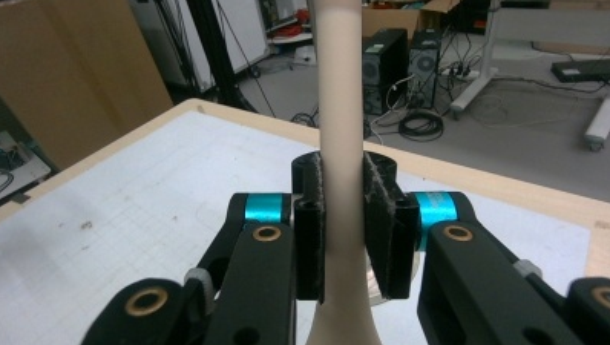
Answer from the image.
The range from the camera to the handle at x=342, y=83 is 9.8 centimeters.
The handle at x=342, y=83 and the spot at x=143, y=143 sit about 73.4 centimeters from each other.
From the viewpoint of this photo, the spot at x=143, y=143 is 73.2 centimeters away.
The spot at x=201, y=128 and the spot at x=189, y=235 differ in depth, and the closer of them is the spot at x=189, y=235.
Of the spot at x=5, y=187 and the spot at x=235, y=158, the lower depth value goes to the spot at x=235, y=158.
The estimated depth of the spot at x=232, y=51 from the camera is 236.3 centimeters.
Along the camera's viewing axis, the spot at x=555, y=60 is 199.7 centimeters out.
